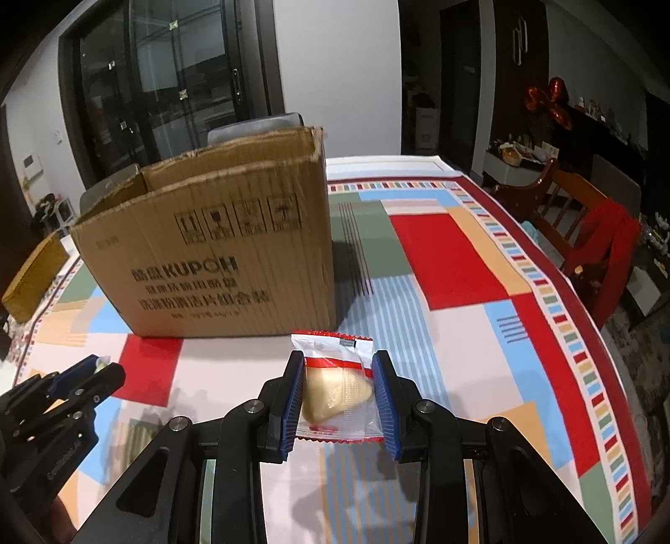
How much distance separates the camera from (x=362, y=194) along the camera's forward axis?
0.427 m

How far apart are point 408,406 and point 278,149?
0.861ft

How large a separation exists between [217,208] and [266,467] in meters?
0.179

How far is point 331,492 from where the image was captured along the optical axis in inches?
5.36

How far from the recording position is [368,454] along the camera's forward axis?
15.5cm

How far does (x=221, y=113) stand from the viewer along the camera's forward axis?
109.4 cm

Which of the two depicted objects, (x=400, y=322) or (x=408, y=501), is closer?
(x=408, y=501)

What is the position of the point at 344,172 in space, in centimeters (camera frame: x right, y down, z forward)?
(1.3, -24.8, 51.5)

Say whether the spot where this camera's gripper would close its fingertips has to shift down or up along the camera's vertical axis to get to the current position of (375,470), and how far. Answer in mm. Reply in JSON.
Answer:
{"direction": "down", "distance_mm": 90}

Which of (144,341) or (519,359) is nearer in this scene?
(519,359)

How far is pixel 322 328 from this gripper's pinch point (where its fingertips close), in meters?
0.096

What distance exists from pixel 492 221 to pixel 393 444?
1.286ft

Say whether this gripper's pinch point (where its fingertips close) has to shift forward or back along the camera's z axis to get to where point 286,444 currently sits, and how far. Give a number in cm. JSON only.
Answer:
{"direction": "back", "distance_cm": 6.4}

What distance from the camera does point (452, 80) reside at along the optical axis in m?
2.097

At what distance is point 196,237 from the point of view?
5.81 inches

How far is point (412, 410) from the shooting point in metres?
0.073

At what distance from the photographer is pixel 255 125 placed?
0.731m

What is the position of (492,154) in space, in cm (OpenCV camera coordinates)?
(135.8, -118.5, 176.9)

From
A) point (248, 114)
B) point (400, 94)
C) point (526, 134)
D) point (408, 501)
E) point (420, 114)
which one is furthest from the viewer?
point (420, 114)

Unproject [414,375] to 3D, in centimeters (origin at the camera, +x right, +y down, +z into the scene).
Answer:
(6.2, 7.1, 19.7)

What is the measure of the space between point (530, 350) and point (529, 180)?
2267 millimetres

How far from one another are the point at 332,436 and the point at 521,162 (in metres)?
2.397

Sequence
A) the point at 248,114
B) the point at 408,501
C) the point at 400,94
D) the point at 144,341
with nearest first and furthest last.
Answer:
the point at 408,501 < the point at 144,341 < the point at 400,94 < the point at 248,114

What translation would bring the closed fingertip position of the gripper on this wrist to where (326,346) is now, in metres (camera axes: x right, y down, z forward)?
(-0.007, -0.006, 0.002)

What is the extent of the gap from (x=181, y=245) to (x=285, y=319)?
0.103 m

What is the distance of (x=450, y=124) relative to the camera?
249.2cm

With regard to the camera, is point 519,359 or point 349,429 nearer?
point 349,429
